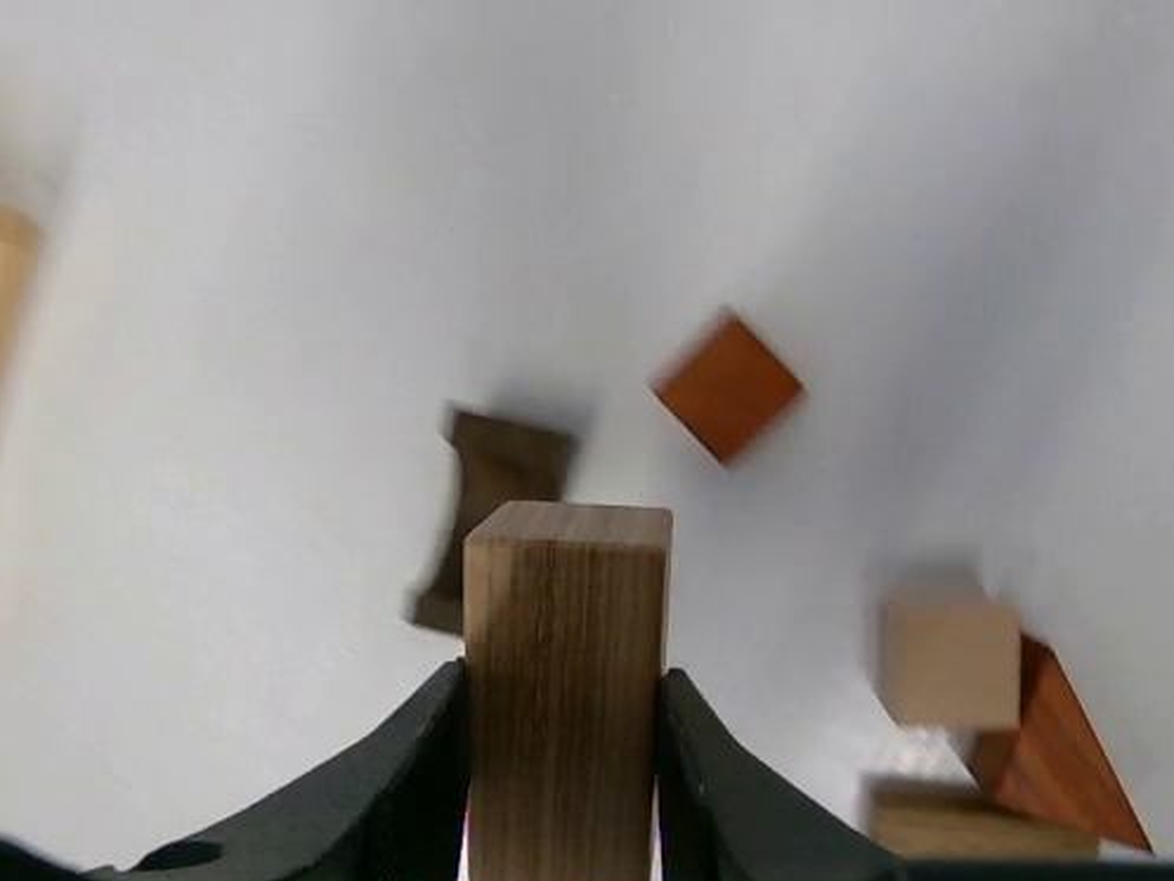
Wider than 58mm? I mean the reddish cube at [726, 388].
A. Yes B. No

B. No

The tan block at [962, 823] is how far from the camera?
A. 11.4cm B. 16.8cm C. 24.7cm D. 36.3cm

C. 24.7cm

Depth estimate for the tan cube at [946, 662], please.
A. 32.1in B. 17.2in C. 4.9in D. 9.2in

D. 9.2in

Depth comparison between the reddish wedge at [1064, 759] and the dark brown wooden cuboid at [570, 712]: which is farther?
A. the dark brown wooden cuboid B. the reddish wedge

B. the reddish wedge

